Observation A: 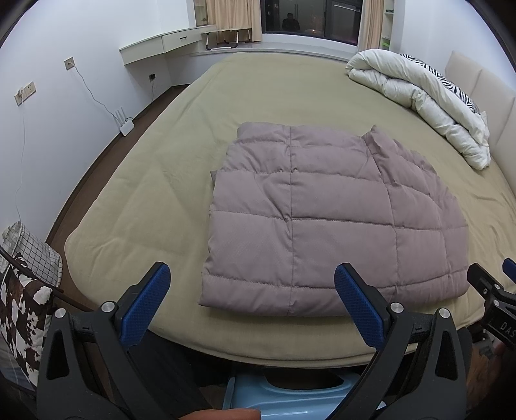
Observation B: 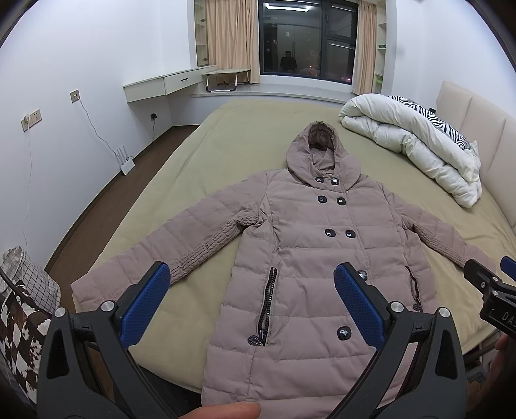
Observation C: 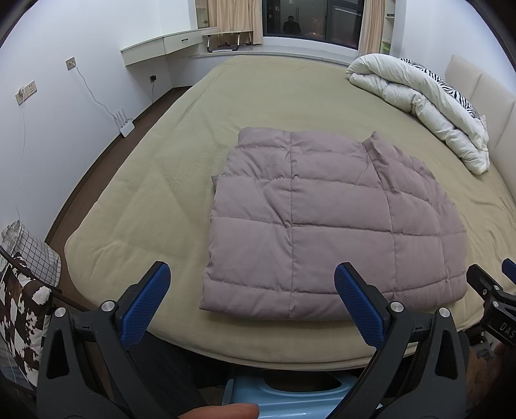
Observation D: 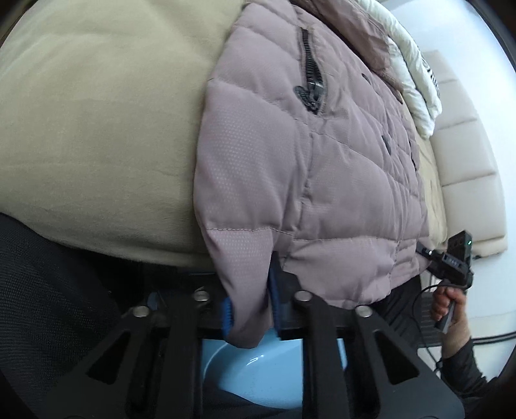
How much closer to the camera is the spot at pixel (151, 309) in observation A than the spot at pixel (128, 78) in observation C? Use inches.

48.2 in

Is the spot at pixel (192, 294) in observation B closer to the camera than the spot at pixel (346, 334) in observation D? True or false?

false

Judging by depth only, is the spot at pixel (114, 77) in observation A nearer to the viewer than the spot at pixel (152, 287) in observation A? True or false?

false

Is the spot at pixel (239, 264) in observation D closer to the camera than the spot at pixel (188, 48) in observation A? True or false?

true

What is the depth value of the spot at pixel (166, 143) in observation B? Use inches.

79.9 in

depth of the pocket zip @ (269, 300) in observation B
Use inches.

14.8 in

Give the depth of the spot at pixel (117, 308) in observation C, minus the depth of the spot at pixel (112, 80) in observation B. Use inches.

-35.8 in

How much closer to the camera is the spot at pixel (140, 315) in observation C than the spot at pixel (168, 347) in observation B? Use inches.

9.5 in

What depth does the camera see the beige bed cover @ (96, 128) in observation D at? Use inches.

3.0 in

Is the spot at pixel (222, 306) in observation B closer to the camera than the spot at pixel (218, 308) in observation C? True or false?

false

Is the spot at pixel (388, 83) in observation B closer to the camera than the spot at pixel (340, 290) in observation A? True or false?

false

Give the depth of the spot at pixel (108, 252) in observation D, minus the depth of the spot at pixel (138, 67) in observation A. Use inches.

-49.2 in

